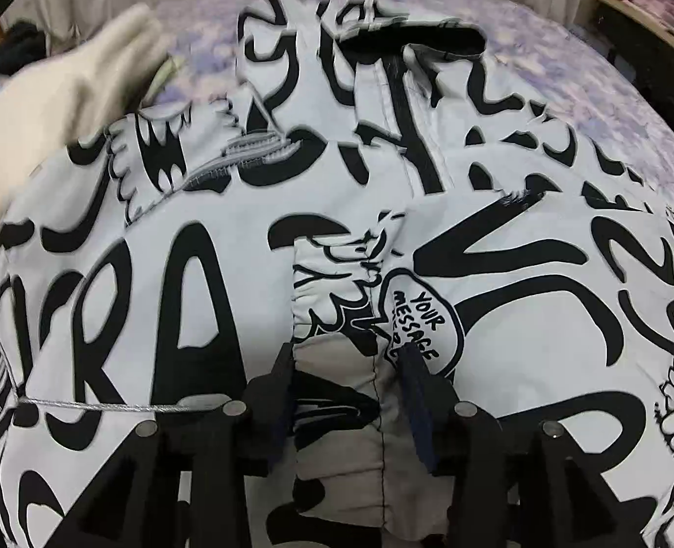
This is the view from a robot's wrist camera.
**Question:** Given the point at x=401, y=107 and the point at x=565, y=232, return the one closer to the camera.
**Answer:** The point at x=565, y=232.

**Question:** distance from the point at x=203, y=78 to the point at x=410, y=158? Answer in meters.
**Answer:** 0.235 m.

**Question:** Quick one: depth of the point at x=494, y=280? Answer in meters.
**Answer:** 0.133 m.

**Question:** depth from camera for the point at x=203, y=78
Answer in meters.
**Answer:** 0.239 m.

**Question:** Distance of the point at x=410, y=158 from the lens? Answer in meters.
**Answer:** 0.166 m.

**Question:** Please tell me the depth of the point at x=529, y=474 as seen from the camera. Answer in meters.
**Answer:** 0.055 m.

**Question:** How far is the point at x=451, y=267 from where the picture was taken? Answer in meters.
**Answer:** 0.137 m.

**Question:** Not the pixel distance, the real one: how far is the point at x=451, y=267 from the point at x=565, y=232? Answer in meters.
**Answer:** 0.084 m.

